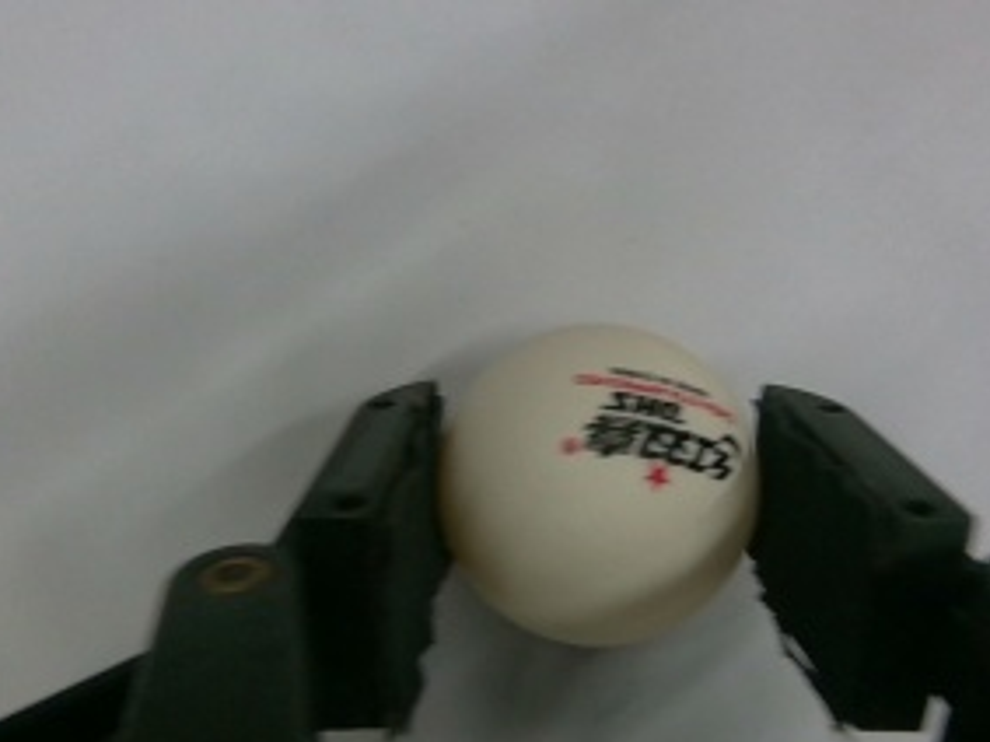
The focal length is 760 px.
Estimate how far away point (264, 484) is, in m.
0.113
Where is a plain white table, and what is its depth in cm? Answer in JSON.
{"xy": [134, 211], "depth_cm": 11.9}
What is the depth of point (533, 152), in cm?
12.2
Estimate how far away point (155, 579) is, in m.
0.110
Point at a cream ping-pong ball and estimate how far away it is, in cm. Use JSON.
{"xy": [596, 481], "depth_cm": 7.3}
